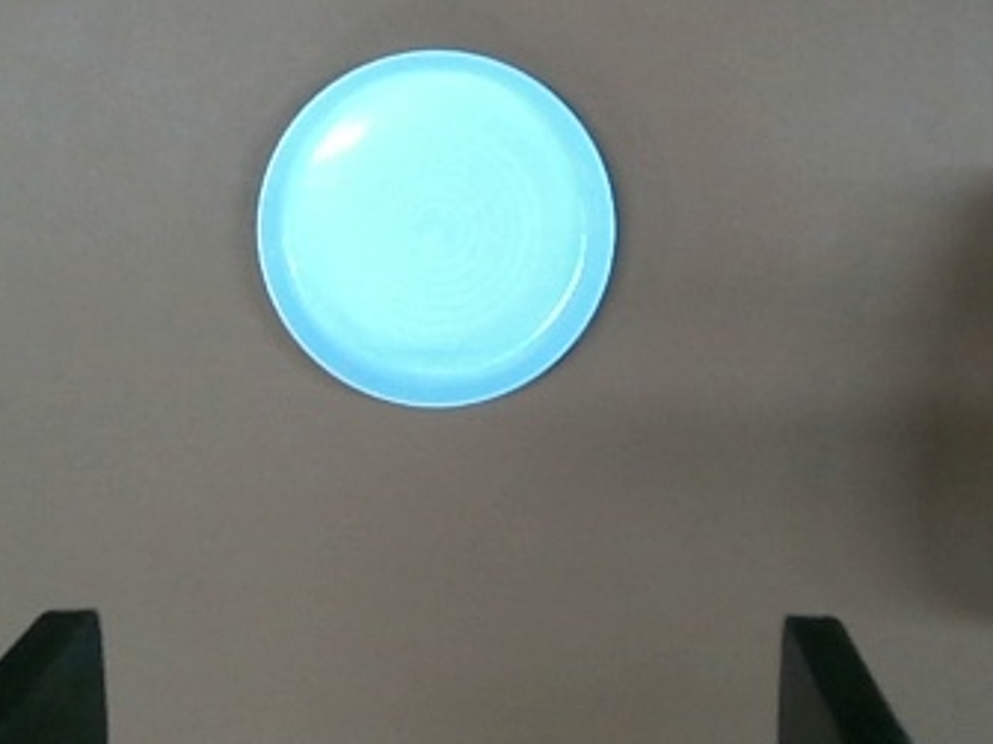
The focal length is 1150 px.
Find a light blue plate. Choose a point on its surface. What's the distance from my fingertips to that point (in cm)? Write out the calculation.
Where the fingertips would meet: at (441, 680), depth ~ 16.4 cm
Light blue plate: at (434, 197), depth ~ 61.1 cm
Ahead = object depth - fingertip depth = 61.1 - 16.4 = 44.7 cm
Right of the fingertips ~ -3.2 cm
Down from the fingertips ~ -8.8 cm
Straight-line distance = sqrt(ahead**2 + right**2 + down**2) = sqrt(44.7**2 + (-3.2)**2 + (-8.8)**2) = 45.7 cm
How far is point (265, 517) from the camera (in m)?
0.623
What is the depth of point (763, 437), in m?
0.632
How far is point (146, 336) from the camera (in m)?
0.614
